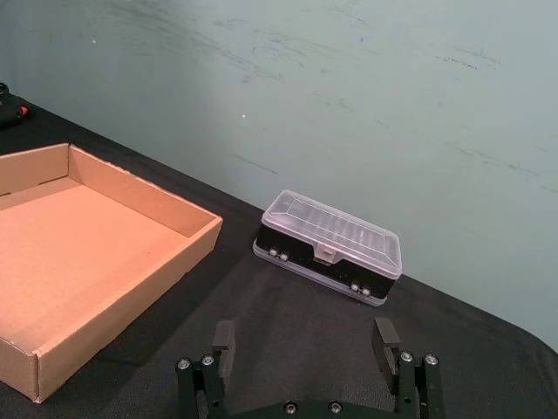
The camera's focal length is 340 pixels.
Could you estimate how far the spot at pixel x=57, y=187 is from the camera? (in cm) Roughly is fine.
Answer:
37 cm
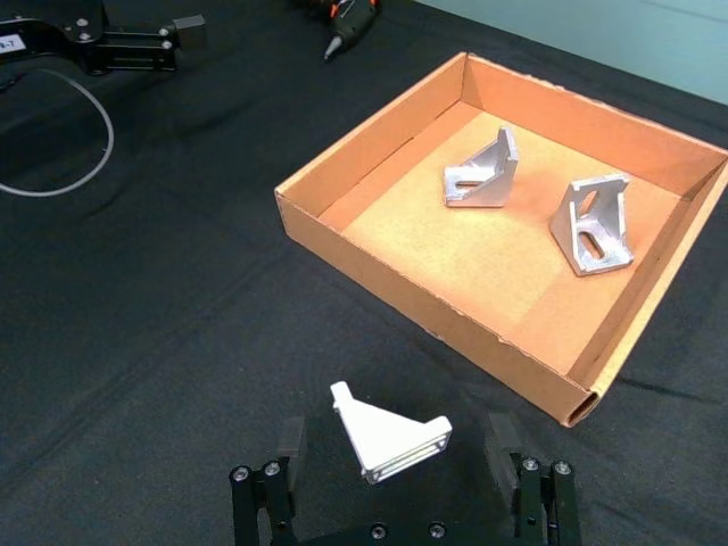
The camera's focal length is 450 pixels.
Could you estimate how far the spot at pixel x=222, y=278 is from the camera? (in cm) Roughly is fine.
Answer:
28 cm
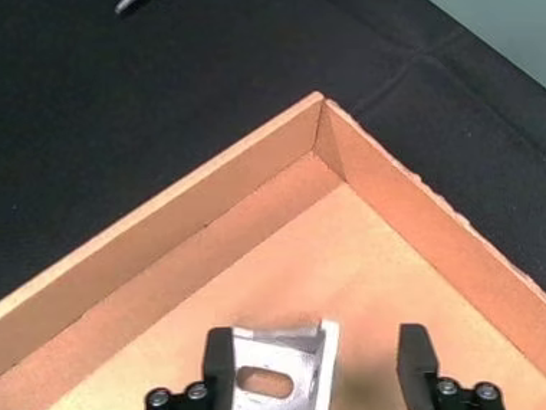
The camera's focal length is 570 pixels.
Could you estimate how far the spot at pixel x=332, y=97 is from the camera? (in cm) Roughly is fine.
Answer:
29 cm
